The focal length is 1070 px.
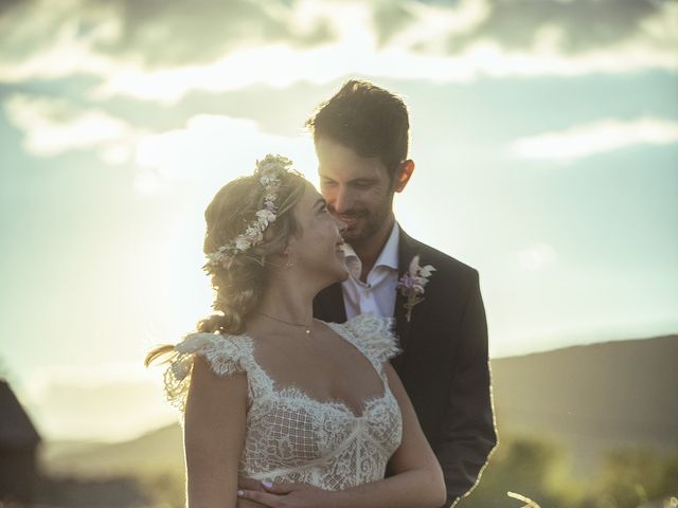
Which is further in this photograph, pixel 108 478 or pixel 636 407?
pixel 108 478

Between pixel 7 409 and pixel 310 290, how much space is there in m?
30.1

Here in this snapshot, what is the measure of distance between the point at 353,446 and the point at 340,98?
2.52m

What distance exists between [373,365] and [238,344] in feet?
2.66

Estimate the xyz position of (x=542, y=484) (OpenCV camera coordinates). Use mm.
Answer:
(7623, 8613, 40094)

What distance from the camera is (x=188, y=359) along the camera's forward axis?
16.1ft

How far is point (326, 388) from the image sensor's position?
4.99m

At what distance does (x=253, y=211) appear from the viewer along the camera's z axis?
514 centimetres

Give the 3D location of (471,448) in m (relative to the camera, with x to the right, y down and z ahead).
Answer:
(0.79, 1.15, 6.37)

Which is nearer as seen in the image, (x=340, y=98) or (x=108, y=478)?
(x=340, y=98)

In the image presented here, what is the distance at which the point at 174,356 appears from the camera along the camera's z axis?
4.97 meters

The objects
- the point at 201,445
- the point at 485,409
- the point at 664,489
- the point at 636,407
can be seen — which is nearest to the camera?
the point at 201,445

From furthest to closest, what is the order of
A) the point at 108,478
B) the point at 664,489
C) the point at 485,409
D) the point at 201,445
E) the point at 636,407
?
the point at 108,478, the point at 636,407, the point at 664,489, the point at 485,409, the point at 201,445

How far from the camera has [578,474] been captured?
40.3 metres

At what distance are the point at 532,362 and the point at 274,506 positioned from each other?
36257mm

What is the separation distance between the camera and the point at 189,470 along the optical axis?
4688mm

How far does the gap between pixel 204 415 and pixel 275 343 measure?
510 mm

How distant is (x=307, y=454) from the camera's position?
16.2ft

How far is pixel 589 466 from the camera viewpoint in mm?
40906

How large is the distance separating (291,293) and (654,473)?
36.1 meters

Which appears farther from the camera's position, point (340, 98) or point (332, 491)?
point (340, 98)

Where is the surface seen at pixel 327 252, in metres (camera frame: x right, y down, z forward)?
(-0.05, -0.01, 5.12)

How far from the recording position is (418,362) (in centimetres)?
647
